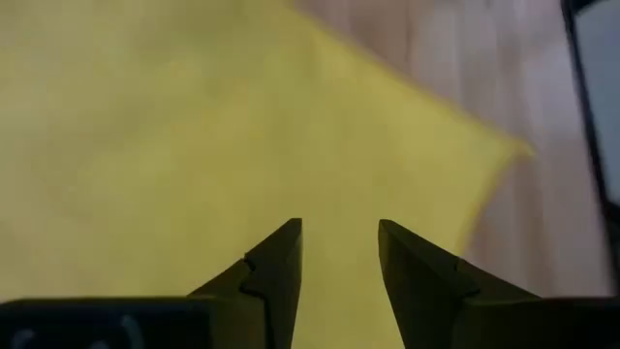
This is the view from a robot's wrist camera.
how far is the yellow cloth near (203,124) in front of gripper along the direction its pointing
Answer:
Something like 2.0 in.
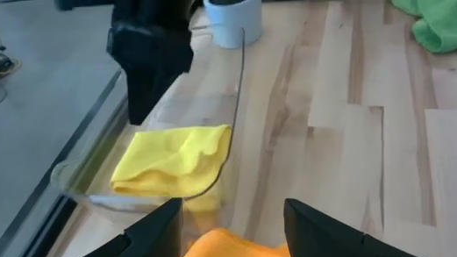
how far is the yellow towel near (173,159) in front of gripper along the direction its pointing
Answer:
Something like 8.4 in.
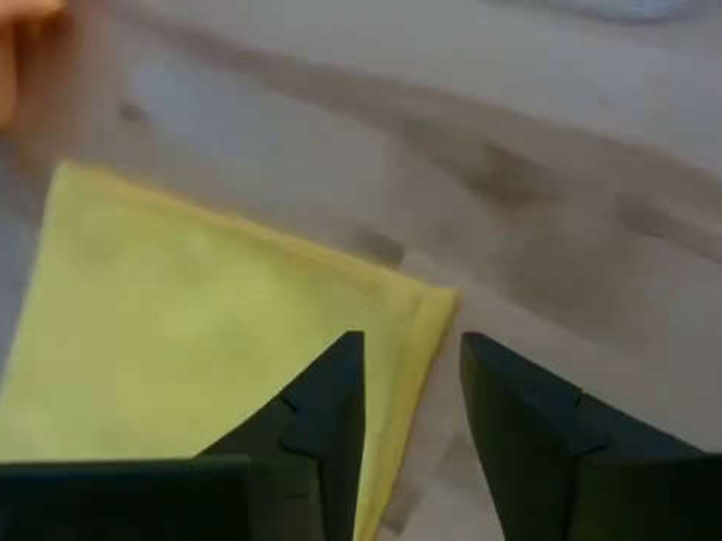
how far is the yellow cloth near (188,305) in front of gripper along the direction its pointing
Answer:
Something like 3.6 in.
